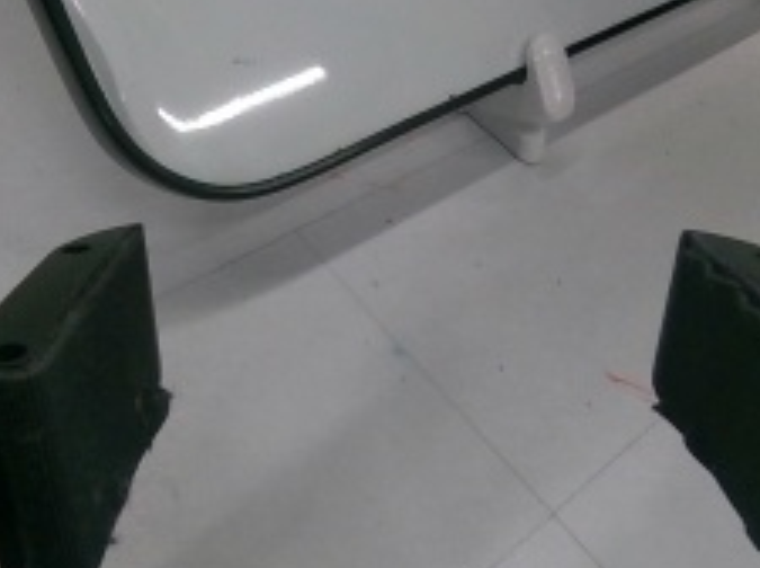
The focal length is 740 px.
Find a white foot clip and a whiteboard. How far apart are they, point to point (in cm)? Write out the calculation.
White foot clip: at (525, 106), depth ≈ 19.9 cm
Whiteboard: at (261, 49), depth ≈ 15.1 cm
Difference across the image ≈ 6.5 cm
Depth difference = 19.9 - 15.1 = 4.8 cm
Straight-line distance = sqrt(difference across the image^2 + depth difference^2) = sqrt(6.5^2 + 4.8^2) = 8.1 cm
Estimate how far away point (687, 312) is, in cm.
9.9
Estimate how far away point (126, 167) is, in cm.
14.3
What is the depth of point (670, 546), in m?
0.157
